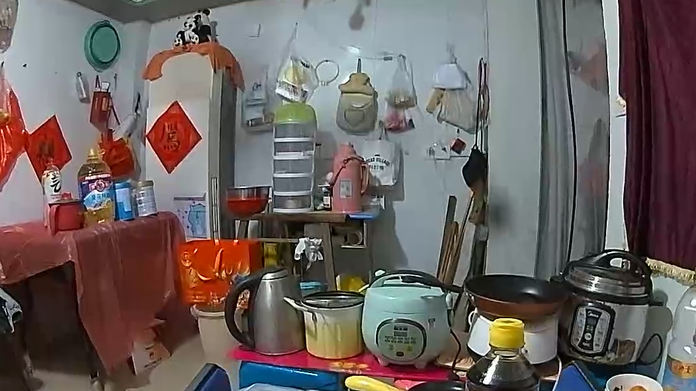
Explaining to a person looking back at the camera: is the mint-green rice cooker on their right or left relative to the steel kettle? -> Left
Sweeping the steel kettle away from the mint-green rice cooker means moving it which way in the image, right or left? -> Left
